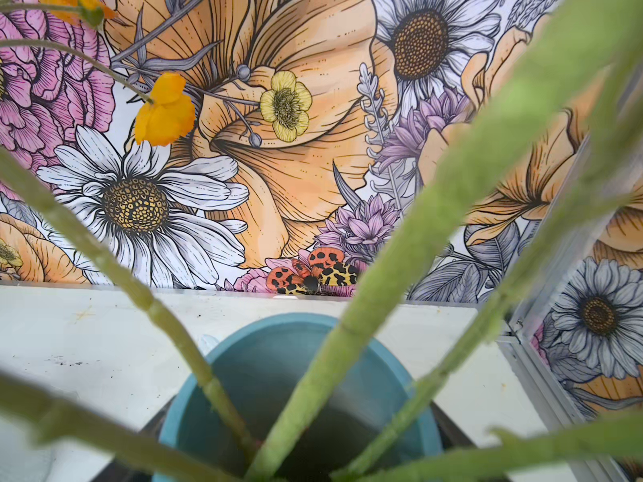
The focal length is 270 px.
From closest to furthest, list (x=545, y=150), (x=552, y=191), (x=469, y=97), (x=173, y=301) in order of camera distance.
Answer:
1. (x=469, y=97)
2. (x=545, y=150)
3. (x=552, y=191)
4. (x=173, y=301)

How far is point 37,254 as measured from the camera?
419 millimetres

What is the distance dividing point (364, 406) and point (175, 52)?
0.355m

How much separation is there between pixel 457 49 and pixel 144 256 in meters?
0.484

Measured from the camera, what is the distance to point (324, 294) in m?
0.449

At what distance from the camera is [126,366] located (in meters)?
0.306

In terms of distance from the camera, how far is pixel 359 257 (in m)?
0.411

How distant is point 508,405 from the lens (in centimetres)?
29.8

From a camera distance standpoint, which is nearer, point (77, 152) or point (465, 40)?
point (465, 40)

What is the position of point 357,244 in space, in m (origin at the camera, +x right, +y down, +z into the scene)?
(0.050, 0.006, 0.399)

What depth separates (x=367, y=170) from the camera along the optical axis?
13.60 inches

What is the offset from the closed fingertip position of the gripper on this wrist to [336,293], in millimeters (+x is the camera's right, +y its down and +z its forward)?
(31, 28, 356)

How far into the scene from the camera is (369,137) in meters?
0.326

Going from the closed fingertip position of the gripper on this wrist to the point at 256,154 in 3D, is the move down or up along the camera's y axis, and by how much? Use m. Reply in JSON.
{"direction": "up", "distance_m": 0.155}

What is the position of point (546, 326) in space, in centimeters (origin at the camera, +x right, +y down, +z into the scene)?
(31.4, 11.3, 40.0)

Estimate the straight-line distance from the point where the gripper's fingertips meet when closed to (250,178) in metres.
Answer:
0.304

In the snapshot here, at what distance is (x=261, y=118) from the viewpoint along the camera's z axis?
316mm

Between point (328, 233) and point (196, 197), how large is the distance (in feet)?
0.627

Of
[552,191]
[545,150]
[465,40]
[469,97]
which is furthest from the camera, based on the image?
[552,191]

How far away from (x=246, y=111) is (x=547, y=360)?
504 millimetres

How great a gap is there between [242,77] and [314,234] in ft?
0.653

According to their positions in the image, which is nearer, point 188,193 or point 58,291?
point 188,193

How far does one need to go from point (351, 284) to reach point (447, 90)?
267 millimetres

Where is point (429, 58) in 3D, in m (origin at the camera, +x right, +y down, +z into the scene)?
(0.106, -0.170, 0.289)

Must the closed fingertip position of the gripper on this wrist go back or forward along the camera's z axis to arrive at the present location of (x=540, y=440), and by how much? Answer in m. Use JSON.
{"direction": "back", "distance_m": 0.040}

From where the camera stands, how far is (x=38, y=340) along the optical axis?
0.329m
